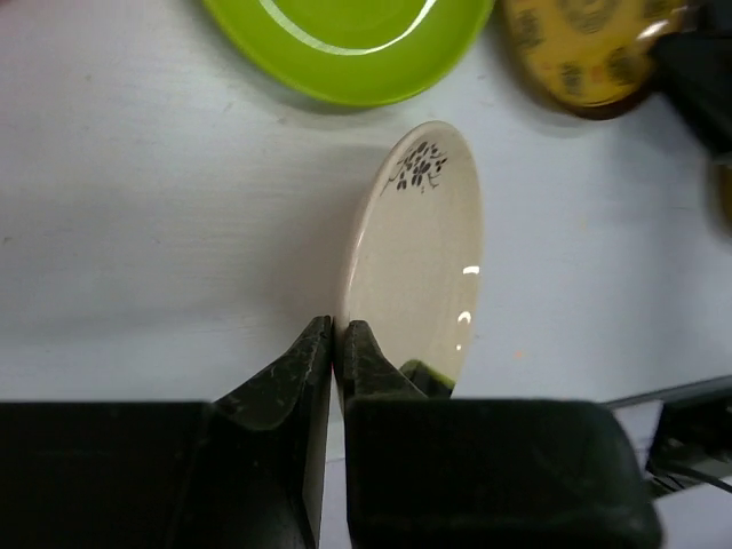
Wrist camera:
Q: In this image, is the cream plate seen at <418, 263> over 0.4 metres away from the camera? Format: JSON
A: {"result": false}
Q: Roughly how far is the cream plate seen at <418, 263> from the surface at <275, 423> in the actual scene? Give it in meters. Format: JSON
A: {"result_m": 0.164}
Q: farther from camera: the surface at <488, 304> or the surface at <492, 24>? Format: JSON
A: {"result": "surface at <488, 304>"}
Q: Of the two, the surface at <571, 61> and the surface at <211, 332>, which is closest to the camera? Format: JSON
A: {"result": "surface at <211, 332>"}
